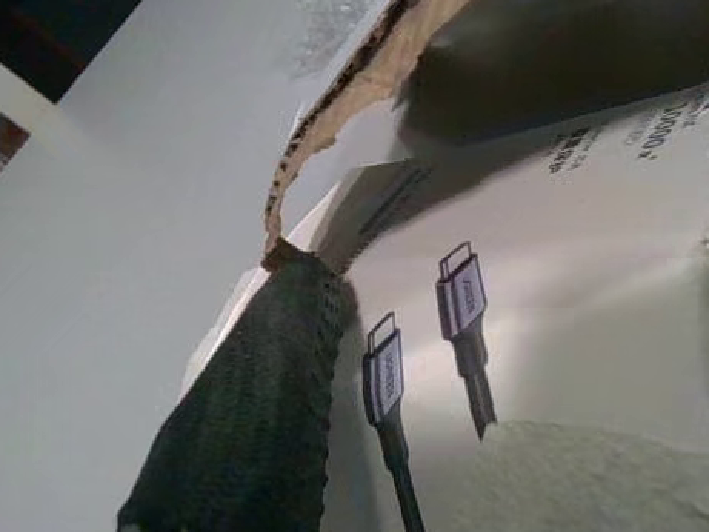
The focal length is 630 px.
Depth check: is the spot at x=369, y=242 in front of the spot at x=411, y=369 from the camera's point of view?
No
Relative to the camera, is the spot at x=406, y=22 nearer than the spot at x=472, y=468?
No
need distance the spot at x=411, y=369 to the spot at x=406, y=22
(in inches) Roughly is fine.
2 inches
Quick one: depth of the spot at x=289, y=60? (in inches) Roughly is fine.
11 inches
How far off is the spot at x=209, y=435 from whoever took this picture? (in inches) Roughly is fine.
3 inches
At what distance from the camera does the spot at x=563, y=303 appear? (in inches) Roughly is fine.
3 inches
From the spot at x=369, y=242, how far is the spot at x=472, y=468? (in inches) Roughly is fine.
2 inches
